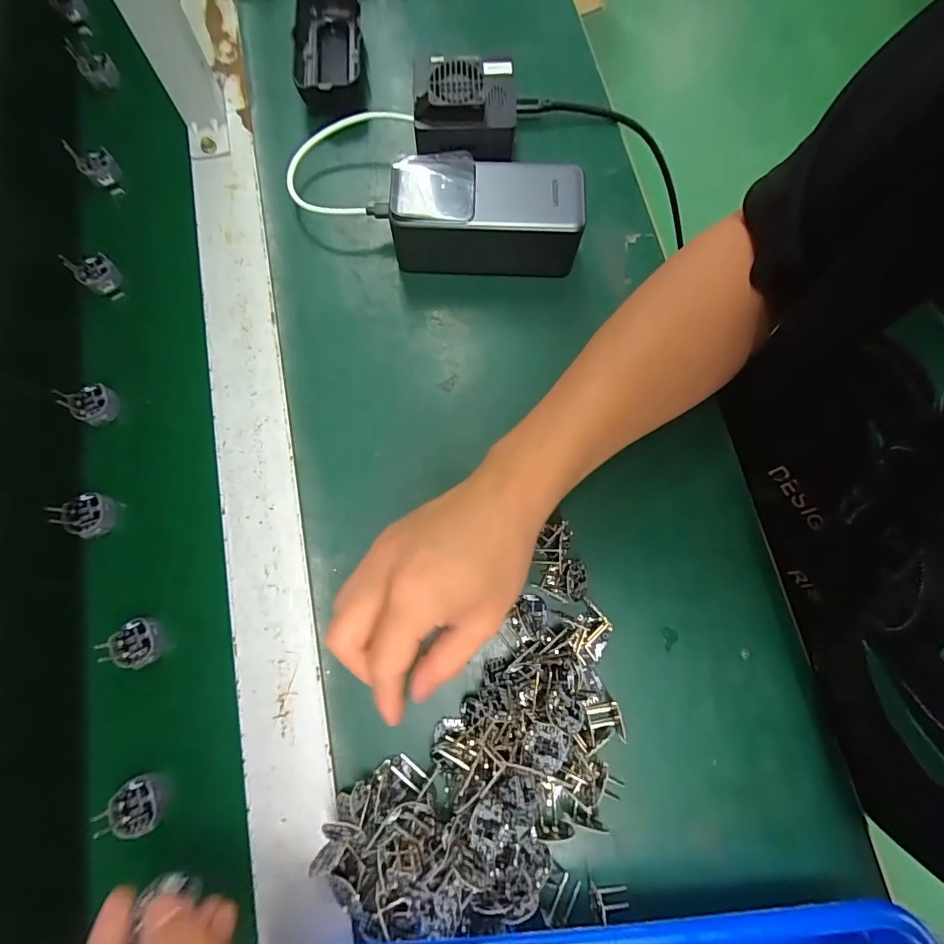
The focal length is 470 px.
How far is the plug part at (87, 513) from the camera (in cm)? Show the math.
Edges: (50, 523), (114, 500)
Physical size ~ 4.4 cm
Apparent size = sqrt((114 - 50)**2 + (523 - 500)**2) = 68 px
Distance = focal length * physical size / apparent size = 470 * 4.4 / 68 = 30.4 cm
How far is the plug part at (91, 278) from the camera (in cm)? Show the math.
Edges: (58, 256), (123, 296)
Physical size ~ 5.7 cm
Apparent size = sqrt((123 - 58)**2 + (296 - 256)**2) = 76 px
Distance = focal length * physical size / apparent size = 470 * 5.7 / 76 = 35.2 cm
